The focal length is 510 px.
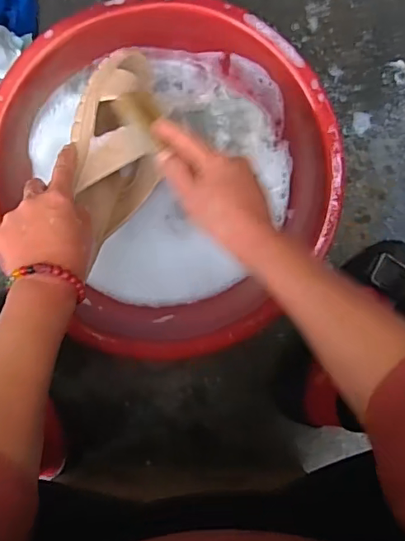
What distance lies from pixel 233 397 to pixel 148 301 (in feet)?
0.532

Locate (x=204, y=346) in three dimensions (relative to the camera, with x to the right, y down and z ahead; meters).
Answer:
(-0.001, 0.075, 0.536)

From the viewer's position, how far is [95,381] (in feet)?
2.104

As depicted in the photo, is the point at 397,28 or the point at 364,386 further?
the point at 397,28

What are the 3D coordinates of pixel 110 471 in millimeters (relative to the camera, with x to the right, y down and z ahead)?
(-117, 244, 642)

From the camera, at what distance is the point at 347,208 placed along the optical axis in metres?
0.651

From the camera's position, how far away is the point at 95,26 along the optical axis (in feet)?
1.645

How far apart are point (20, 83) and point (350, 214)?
416 mm

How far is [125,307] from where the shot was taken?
0.595 meters

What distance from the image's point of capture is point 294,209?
0.588 m

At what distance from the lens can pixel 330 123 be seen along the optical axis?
0.531 metres

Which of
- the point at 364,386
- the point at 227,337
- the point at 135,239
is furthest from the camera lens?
the point at 135,239

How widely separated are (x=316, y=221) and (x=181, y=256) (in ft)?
0.525

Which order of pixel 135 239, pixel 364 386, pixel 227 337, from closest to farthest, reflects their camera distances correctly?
pixel 364 386 → pixel 227 337 → pixel 135 239

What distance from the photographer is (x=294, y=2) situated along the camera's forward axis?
0.616 m

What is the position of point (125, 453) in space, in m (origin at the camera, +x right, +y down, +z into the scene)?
(-0.099, 0.224, 0.649)

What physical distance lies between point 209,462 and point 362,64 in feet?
1.710

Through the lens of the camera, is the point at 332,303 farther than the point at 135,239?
No

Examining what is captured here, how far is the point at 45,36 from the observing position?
49.2cm

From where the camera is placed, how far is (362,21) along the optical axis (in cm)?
62.4

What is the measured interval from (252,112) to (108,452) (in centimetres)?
44.8

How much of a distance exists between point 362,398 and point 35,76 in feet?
1.403
